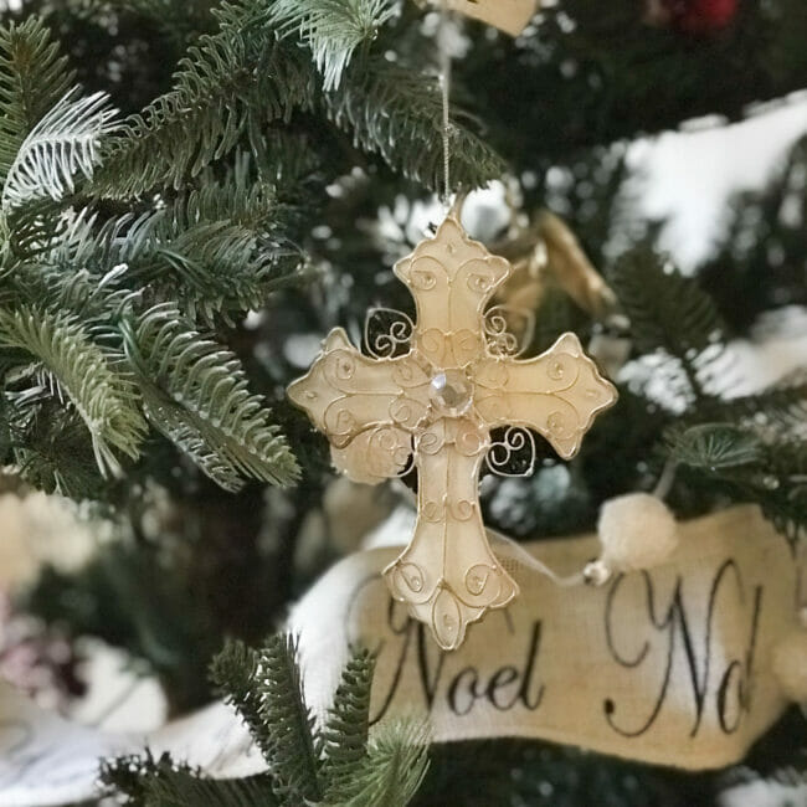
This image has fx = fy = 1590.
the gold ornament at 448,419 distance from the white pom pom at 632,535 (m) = 0.097
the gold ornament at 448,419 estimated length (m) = 0.129
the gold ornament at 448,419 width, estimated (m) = 0.089
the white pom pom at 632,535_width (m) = 0.027
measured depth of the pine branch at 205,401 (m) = 0.404
